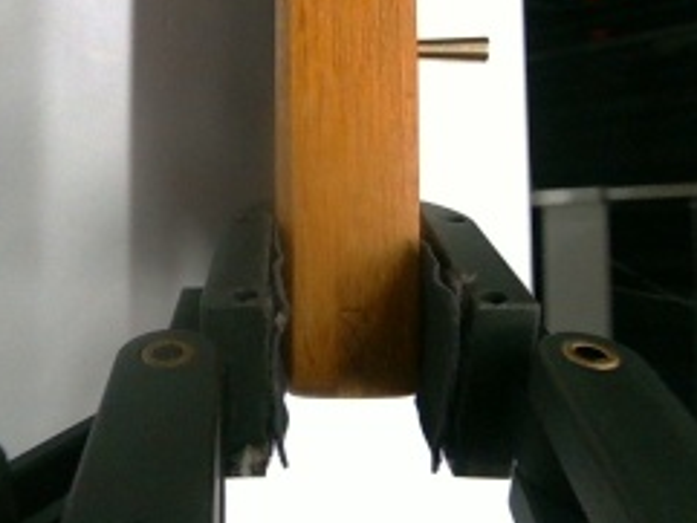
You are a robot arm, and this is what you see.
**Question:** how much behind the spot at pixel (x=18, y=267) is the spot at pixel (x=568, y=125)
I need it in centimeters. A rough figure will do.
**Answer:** 174 centimetres.

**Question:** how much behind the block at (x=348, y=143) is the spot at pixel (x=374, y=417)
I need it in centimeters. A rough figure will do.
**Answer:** 17 centimetres.

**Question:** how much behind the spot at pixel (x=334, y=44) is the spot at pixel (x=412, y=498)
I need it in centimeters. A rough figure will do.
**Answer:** 20 centimetres.

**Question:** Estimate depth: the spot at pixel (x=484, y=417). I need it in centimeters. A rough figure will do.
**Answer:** 7 centimetres.

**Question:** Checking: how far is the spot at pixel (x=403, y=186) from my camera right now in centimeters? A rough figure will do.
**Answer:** 9 centimetres.

